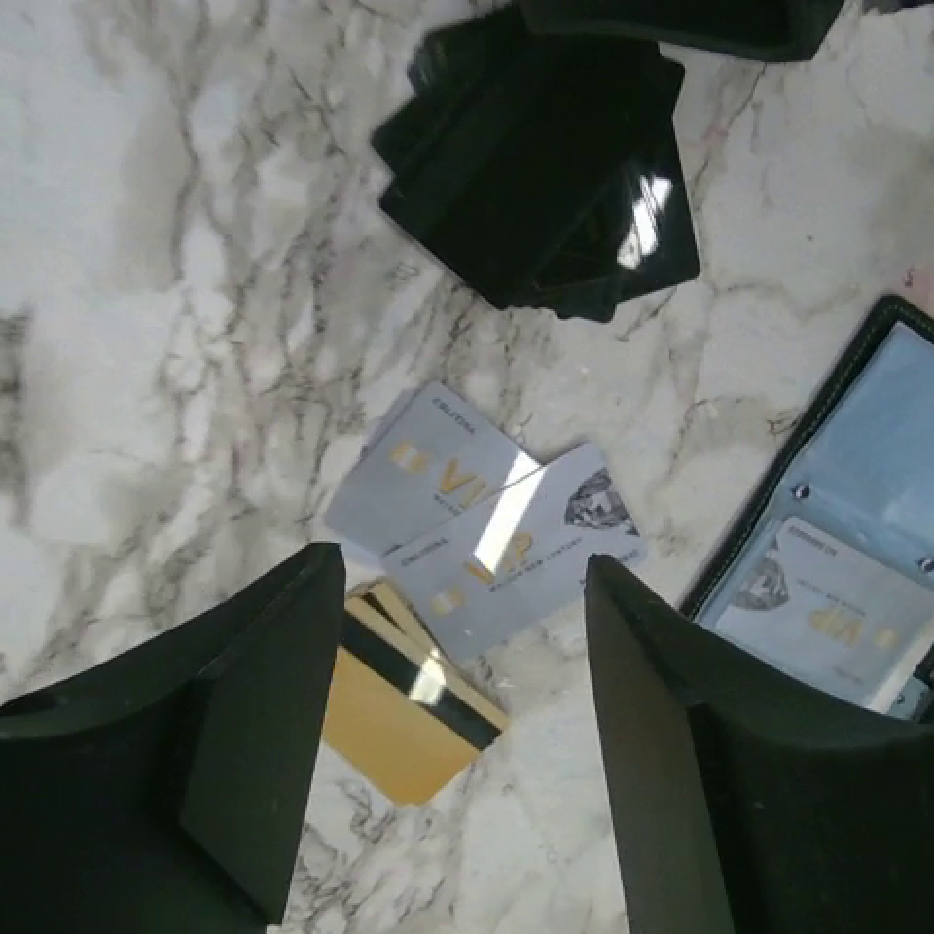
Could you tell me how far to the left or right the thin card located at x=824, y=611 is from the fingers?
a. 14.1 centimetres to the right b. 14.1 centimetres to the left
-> a.
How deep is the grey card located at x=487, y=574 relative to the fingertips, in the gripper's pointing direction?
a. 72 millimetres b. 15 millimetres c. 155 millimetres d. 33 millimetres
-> a.
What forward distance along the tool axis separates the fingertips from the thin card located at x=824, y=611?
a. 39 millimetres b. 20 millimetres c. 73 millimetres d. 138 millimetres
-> c.
